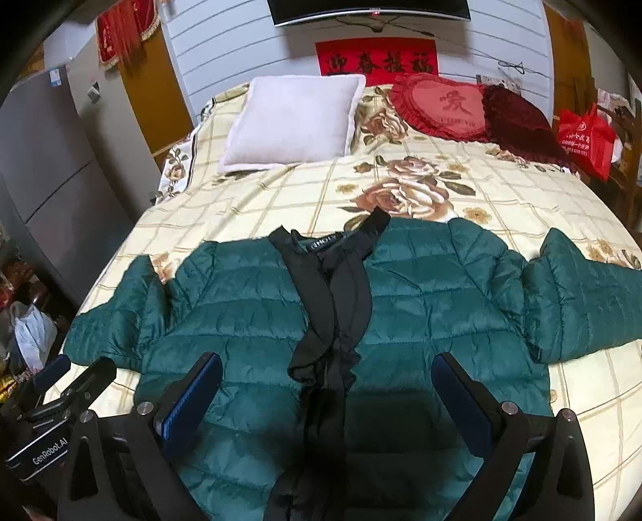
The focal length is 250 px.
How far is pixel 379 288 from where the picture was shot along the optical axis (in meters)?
0.261

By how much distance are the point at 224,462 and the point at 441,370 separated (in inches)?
7.38

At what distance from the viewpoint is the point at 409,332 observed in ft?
0.729

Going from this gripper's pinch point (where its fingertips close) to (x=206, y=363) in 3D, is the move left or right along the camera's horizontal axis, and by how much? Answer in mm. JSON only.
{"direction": "left", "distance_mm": 52}

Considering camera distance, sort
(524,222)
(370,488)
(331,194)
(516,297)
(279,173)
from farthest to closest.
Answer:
(279,173) > (331,194) > (524,222) > (516,297) > (370,488)

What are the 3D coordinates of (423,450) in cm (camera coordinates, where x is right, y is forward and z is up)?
(7.5, 14.6, -12.6)

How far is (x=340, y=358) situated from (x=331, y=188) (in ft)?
1.250

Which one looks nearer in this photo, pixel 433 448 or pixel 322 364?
pixel 433 448

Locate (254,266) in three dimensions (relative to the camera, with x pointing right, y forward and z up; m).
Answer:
(-0.091, 0.319, 0.024)

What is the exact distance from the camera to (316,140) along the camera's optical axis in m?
0.607

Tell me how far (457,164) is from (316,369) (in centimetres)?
57.3

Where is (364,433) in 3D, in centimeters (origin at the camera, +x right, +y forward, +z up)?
(3.2, 16.5, -11.6)

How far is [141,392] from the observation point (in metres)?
0.214

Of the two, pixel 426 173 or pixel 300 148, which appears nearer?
pixel 426 173

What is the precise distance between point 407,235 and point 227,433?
0.296 meters

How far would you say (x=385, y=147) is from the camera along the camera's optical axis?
2.321 ft

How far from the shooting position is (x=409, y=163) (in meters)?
0.518

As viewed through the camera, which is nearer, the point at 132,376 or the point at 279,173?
the point at 132,376

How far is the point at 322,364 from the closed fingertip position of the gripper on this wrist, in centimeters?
8.4

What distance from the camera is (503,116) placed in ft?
2.046

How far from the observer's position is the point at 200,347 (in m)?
0.246

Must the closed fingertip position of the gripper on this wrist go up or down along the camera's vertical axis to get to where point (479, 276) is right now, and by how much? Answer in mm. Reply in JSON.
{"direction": "up", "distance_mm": 46}

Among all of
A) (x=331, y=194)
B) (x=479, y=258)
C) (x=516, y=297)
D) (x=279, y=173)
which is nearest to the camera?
(x=516, y=297)

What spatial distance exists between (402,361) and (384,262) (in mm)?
125

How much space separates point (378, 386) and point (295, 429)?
7.7cm

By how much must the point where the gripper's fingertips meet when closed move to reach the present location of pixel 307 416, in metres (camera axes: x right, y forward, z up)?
(-0.014, 0.053, -0.071)

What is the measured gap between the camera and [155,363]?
237 mm
